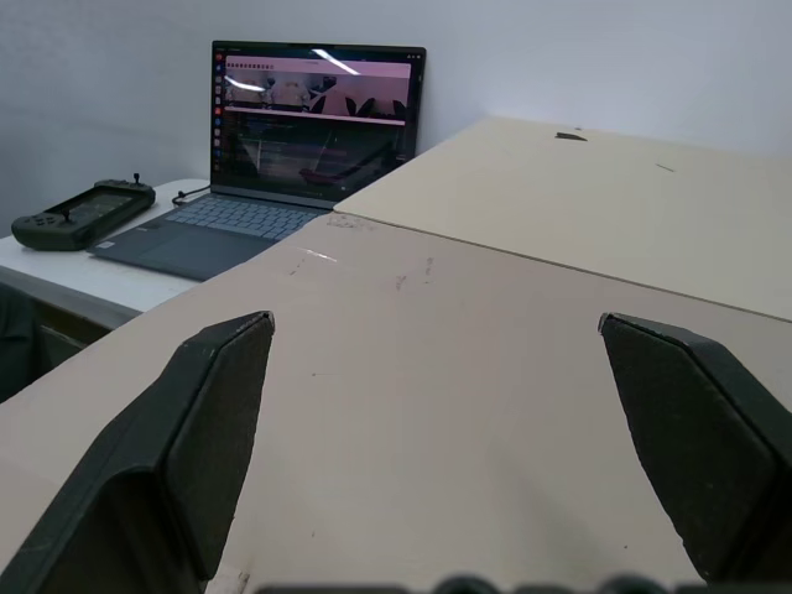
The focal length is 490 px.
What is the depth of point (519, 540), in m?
0.137
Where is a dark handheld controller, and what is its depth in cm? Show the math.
Pixel: (81, 210)
Edges: (24, 245), (151, 188)
Apparent size = sqrt((151 - 24)^2 + (245 - 188)^2) = 139 px
Real size: about 19.6 cm
Depth = focal length * real size / apparent size = 490 * 19.6 / 139 = 69.1 cm
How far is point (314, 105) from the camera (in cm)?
71.5
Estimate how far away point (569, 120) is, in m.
0.635
